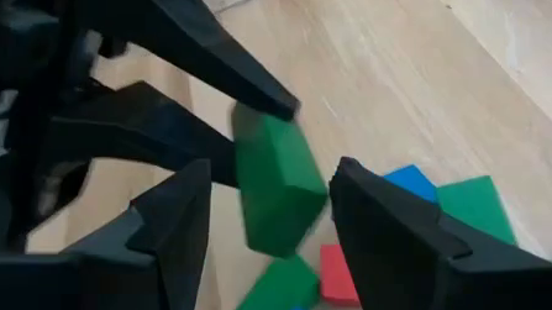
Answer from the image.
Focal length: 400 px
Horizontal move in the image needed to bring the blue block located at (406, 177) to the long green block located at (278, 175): left.
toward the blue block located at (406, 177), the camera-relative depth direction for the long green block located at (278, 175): farther
